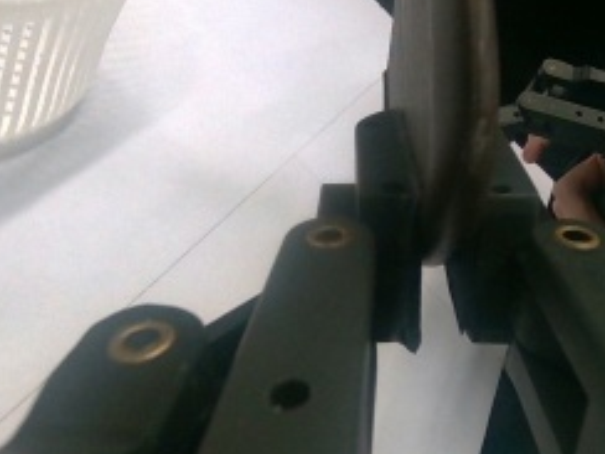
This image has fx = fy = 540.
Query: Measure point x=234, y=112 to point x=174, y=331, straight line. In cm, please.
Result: ~28.4 centimeters.
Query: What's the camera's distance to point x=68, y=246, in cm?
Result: ~24.9 centimeters.
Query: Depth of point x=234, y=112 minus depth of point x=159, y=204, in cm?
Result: ~5.6 centimeters.
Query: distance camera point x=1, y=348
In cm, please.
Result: ~21.9 centimeters.
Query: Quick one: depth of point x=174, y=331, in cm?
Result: ~6.8 centimeters.
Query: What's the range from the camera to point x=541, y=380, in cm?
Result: ~7.5 centimeters.
